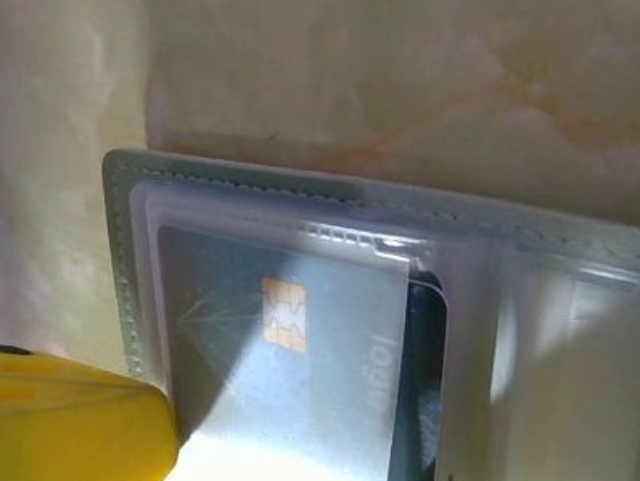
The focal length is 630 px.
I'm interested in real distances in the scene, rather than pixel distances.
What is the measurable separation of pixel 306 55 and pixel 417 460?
0.204 ft

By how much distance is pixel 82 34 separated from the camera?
0.13 meters

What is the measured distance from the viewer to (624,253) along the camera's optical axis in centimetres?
6.9

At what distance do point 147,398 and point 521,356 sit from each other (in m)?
0.07

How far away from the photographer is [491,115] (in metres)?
0.08

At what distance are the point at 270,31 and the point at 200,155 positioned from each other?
0.03 metres

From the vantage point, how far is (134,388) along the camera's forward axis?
113 millimetres

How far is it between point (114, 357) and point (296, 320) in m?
0.08

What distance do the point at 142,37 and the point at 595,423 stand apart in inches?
3.94

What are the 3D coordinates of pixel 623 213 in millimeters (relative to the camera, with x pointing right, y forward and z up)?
(36, 74, 3)

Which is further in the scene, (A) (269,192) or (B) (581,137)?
(A) (269,192)

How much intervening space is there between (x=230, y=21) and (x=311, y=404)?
6.3 cm

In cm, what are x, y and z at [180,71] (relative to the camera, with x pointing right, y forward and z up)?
(-2.5, 11.5, 3.0)

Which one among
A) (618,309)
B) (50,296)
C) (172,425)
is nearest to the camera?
(618,309)

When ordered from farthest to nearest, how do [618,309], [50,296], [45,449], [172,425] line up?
[50,296] → [172,425] → [45,449] → [618,309]

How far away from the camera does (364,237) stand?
82mm

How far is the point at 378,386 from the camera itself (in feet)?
0.28

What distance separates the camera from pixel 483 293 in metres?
0.08

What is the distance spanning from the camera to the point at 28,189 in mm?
160

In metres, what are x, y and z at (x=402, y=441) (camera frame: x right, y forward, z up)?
(0.012, 0.087, -0.028)

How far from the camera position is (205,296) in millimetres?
104

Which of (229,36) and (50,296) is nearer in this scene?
(229,36)

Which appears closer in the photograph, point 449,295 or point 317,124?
point 449,295
